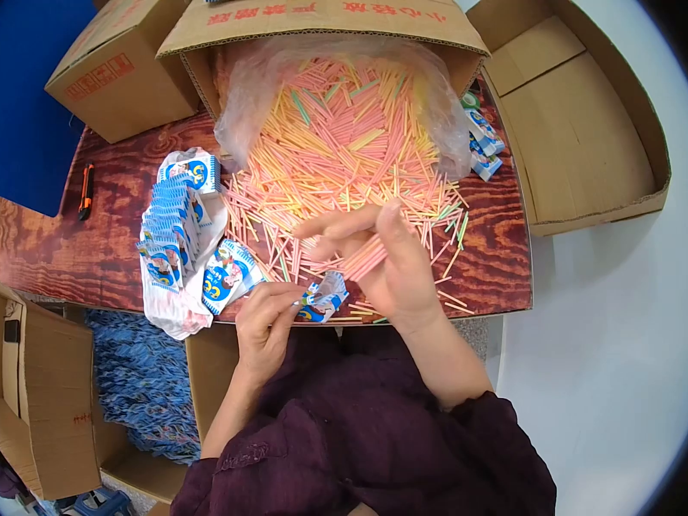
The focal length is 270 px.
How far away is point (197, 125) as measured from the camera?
43.5 cm

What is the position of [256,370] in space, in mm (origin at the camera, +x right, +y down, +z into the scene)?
(-99, 132, 278)

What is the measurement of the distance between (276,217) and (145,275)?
0.27 meters

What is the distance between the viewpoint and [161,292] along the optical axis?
38.2 centimetres

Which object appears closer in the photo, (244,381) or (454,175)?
(244,381)

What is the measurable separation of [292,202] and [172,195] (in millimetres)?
189

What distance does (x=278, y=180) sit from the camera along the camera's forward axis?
390 millimetres

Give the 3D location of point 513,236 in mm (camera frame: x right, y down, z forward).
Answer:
(337, -41, 450)

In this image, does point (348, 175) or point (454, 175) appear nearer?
point (348, 175)

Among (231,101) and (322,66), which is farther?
(322,66)

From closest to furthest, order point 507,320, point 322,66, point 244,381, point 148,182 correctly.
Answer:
point 244,381, point 322,66, point 148,182, point 507,320

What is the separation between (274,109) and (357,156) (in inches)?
5.96

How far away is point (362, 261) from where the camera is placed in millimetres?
223

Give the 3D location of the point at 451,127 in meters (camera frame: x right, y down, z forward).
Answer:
(0.151, -0.176, 0.311)

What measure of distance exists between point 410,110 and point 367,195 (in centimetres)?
17.2

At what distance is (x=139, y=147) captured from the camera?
41.5 centimetres

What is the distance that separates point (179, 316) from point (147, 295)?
8.1 centimetres

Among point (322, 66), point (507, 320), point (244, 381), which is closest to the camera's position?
point (244, 381)

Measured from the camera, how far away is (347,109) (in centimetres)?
38.6

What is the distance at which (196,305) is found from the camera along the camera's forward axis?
377 mm

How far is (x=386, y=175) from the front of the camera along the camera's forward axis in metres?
0.41

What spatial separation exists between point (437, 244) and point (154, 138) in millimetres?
606

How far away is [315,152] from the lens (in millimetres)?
389
